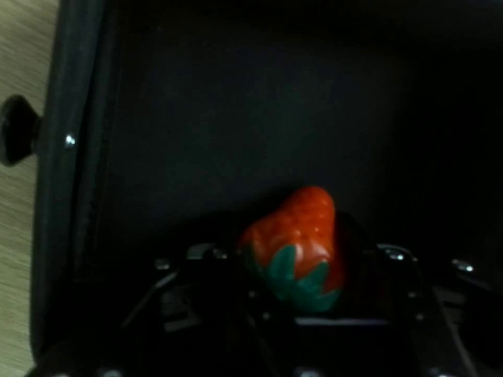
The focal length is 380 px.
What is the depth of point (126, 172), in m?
0.166
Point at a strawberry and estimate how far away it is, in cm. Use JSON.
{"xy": [287, 241], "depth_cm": 14.0}
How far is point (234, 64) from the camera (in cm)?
16.7
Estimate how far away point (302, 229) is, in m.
0.143
